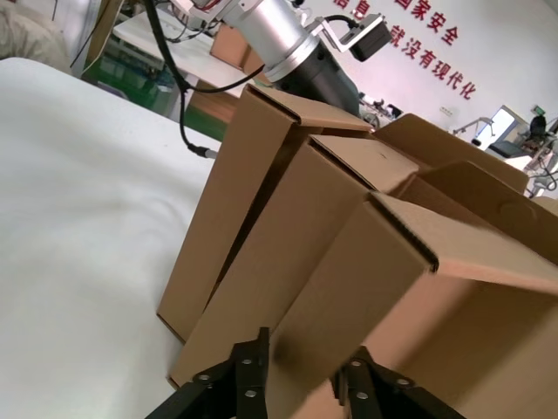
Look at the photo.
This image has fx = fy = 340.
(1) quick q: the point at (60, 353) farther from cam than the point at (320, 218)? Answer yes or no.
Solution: yes
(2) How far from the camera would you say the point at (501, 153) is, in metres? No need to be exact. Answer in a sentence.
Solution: From where the picture was taken, the point at (501, 153) is about 2.59 metres away.
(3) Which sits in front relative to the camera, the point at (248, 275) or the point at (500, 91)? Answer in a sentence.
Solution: Between the point at (248, 275) and the point at (500, 91), the one closer to the camera is the point at (248, 275).
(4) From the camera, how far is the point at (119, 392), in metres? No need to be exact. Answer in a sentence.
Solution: The distance from the camera to the point at (119, 392) is 0.26 metres.
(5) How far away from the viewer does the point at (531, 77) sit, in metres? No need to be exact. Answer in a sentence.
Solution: The depth at the point at (531, 77) is 4.99 metres.
